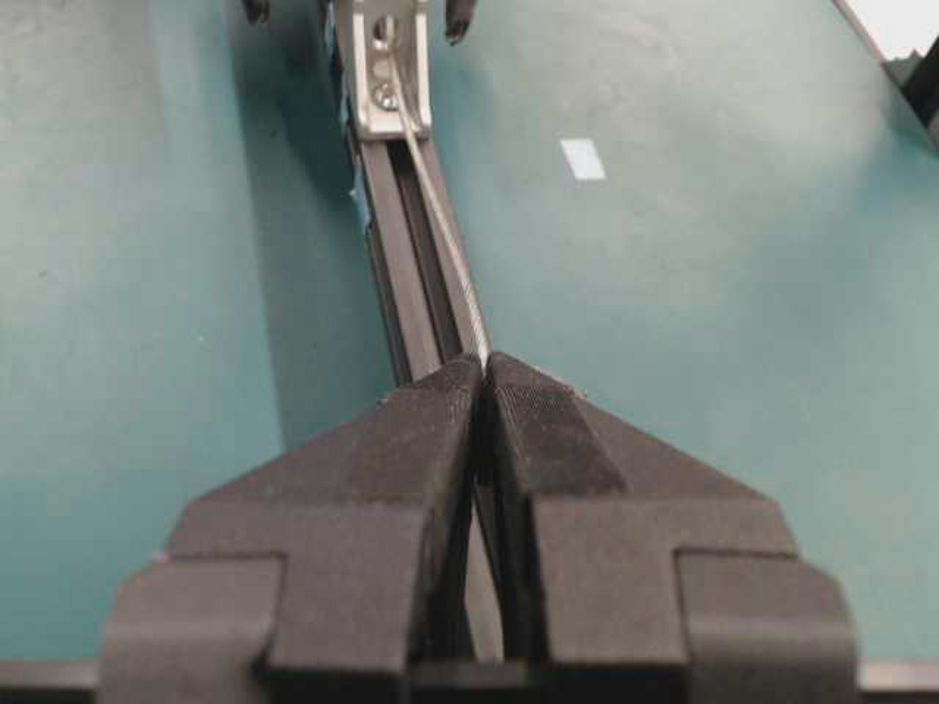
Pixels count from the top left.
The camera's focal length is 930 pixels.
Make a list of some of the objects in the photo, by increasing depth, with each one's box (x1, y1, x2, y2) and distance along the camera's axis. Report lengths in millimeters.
1. silver metal bracket: [335, 0, 431, 141]; 243 mm
2. white tape piece: [560, 138, 607, 182]; 301 mm

